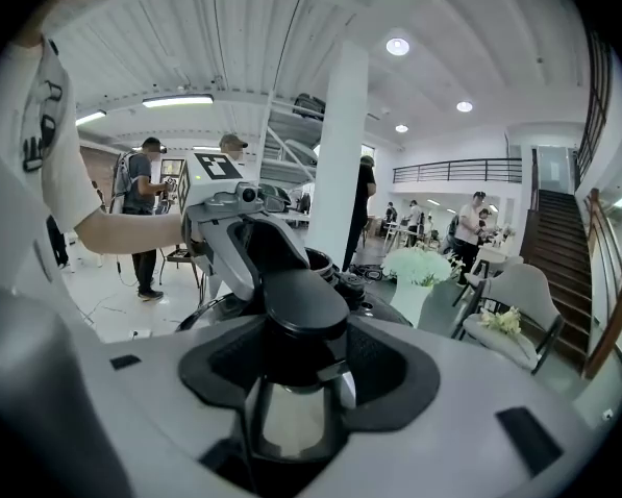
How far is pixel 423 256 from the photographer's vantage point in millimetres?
266

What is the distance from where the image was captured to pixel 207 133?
317.0 centimetres

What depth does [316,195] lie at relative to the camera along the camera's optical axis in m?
1.114

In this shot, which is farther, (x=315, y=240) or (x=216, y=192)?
(x=315, y=240)

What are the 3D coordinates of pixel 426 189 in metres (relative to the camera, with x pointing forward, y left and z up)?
(5.232, -4.646, 2.350)

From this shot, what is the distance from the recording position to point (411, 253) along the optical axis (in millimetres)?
288

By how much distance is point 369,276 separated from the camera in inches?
82.89

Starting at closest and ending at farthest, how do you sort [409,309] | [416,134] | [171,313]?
1. [409,309]
2. [171,313]
3. [416,134]

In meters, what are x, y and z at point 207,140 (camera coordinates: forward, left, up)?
(3.292, 2.841, 2.969)

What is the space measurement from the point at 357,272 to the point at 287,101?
115.39 inches

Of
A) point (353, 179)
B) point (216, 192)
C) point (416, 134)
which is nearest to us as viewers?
point (216, 192)

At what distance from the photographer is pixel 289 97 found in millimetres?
1883

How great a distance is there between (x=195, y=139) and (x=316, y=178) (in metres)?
4.451

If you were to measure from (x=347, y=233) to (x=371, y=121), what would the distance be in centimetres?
632.4

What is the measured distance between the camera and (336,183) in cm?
101.5

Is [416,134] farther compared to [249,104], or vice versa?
[416,134]

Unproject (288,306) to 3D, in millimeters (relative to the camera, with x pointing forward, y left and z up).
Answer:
(93, 14, -36)

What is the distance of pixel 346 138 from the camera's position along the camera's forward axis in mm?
933

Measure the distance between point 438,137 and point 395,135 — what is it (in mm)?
1778

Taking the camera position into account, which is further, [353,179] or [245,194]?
[353,179]

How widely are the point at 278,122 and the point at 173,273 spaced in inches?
92.78

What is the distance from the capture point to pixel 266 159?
3.486 feet

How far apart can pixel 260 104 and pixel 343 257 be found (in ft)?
8.636
